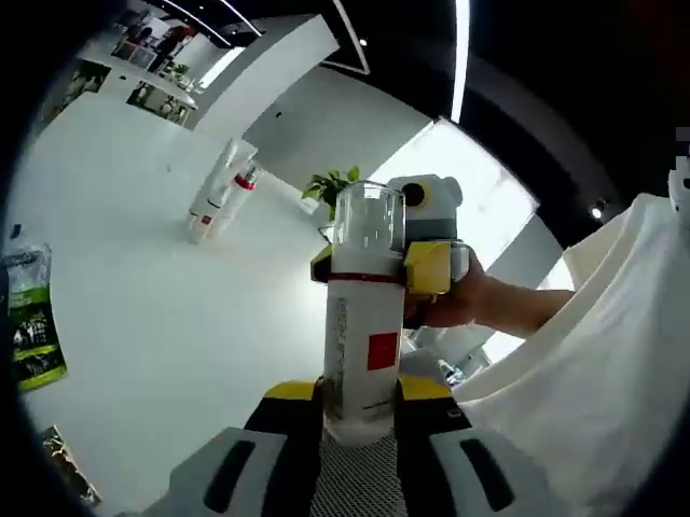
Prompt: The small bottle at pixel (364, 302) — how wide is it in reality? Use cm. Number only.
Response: 3.3

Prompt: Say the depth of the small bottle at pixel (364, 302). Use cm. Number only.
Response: 9.2

